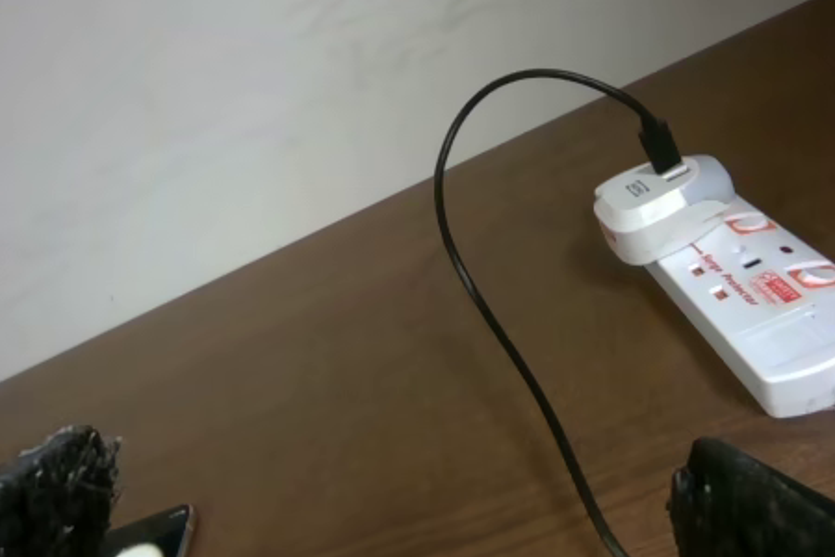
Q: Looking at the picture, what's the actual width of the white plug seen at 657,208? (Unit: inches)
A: 2.7
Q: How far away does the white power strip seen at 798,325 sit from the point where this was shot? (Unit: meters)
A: 0.259
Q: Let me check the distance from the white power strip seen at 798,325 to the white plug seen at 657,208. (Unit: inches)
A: 3.5
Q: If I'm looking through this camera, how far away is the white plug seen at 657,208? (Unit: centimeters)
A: 32.1
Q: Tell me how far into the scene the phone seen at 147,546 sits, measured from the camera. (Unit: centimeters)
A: 35.5
